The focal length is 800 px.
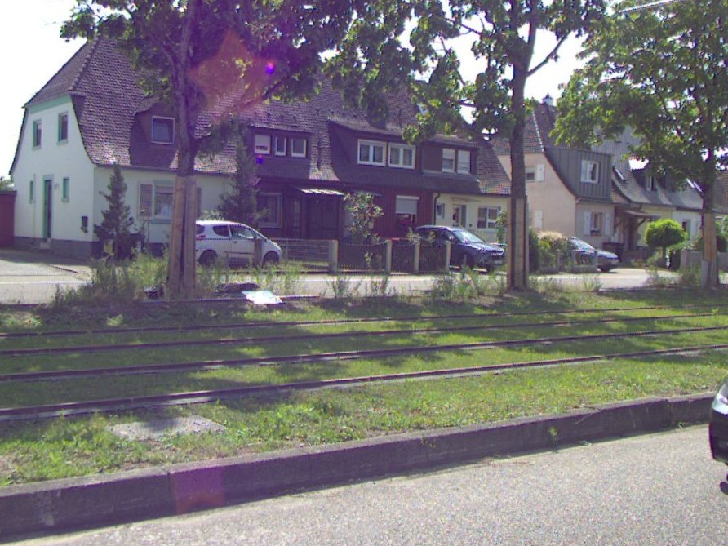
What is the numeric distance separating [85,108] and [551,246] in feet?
66.3

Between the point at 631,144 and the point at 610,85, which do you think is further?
the point at 631,144

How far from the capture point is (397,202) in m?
38.1

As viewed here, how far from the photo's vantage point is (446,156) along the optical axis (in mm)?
41322

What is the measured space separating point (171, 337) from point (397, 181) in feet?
89.4

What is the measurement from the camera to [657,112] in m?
28.3

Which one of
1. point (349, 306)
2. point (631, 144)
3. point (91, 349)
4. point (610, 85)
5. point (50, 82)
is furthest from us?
point (50, 82)

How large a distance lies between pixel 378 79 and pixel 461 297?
587 centimetres

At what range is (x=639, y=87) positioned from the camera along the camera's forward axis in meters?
28.2

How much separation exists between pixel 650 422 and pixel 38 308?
918 centimetres

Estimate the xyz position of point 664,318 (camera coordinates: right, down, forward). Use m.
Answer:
(5.73, 0.84, 16.61)

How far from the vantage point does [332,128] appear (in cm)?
3730

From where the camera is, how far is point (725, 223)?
51842mm

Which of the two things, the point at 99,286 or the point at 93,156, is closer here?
the point at 99,286

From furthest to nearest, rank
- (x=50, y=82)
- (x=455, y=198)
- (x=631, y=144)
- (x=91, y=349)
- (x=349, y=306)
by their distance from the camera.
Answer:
(x=455, y=198), (x=50, y=82), (x=631, y=144), (x=349, y=306), (x=91, y=349)

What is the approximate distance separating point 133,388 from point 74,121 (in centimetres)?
2341

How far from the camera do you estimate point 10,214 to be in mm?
34513

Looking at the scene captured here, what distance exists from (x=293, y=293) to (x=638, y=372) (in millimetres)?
8160

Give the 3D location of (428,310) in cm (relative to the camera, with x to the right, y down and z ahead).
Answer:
(121, 70, 1627)

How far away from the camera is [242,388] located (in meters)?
7.77

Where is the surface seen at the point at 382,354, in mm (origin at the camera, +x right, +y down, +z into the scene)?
(202, 1003, 10408)

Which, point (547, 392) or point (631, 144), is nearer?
point (547, 392)

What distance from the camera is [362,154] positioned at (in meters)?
37.7
